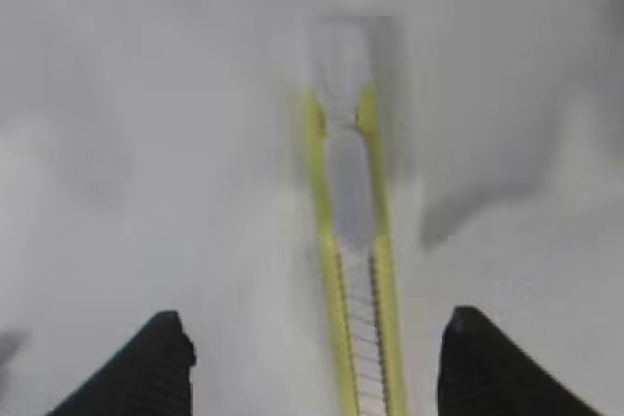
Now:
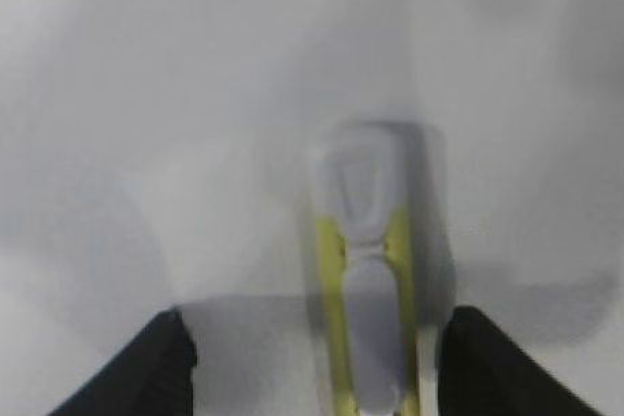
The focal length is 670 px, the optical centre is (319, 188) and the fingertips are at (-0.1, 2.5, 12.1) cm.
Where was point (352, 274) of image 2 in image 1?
[330, 141]
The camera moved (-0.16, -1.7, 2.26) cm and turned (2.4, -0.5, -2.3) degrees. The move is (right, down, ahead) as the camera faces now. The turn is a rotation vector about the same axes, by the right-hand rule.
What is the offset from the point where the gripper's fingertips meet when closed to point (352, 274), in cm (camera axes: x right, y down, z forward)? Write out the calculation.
Same point in image 1: (330, 141)
Lens distortion: small
Corrected for the turn = (330, 141) rotated by (-2.4, 0.5, 2.3) degrees = (337, 170)
Shift in y = 170 - 274 = -104 px
Pixels from centre = 170 - 188 = -18 px
Depth = (focal length * move down - pixels from centre * move ahead) / shift = (670 * (-1.7) - (-18) * 2.26) / (-104) = (-1139 - (-40.68)) / (-104) = -1098.32 / (-104) = 10.6 cm
Right of the camera = (x - centre x) * depth / focal length = (352 - 319) * 10.6 / 670 = 0.5 cm
Down from the camera = (y - centre y) * depth / focal length = (274 - 188) * 10.6 / 670 = 1.4 cm
Offset = (right, down, depth) - fingertips = (0.5, 1.4, 10.6) - (-0.1, 2.5, 12.1) = (0.6, -1.1, -1.5) cm
Between the fingers? maybe
